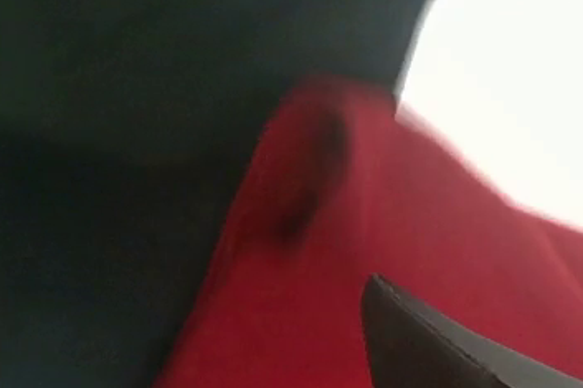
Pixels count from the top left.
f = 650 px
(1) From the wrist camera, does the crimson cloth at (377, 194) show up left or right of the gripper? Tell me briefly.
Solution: right
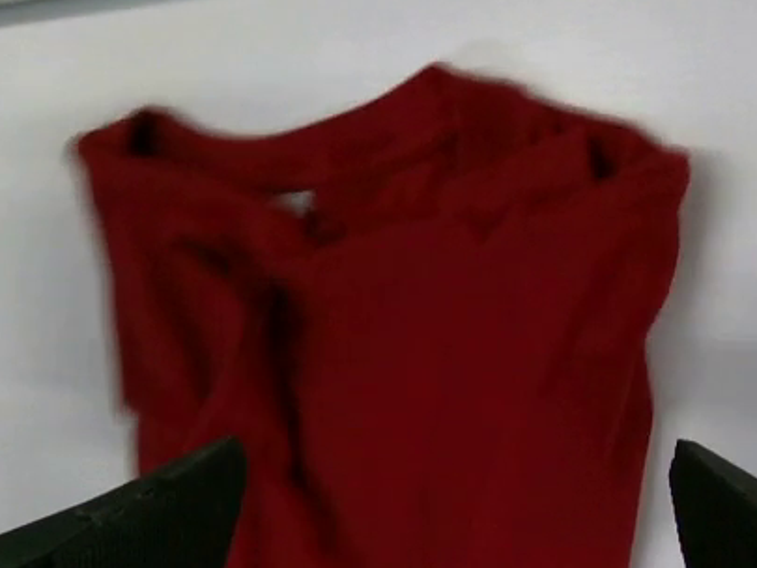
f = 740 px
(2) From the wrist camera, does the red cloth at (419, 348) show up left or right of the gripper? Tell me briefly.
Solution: left
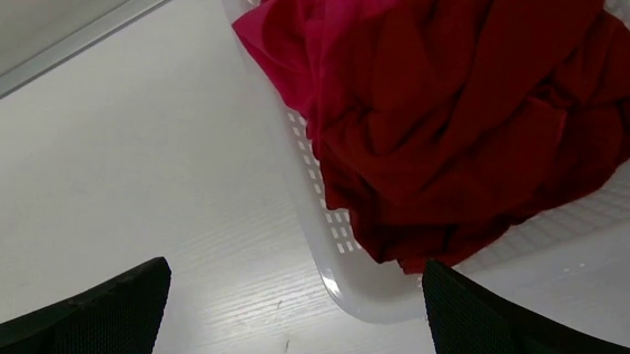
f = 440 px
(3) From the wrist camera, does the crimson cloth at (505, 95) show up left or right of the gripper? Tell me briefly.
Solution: right
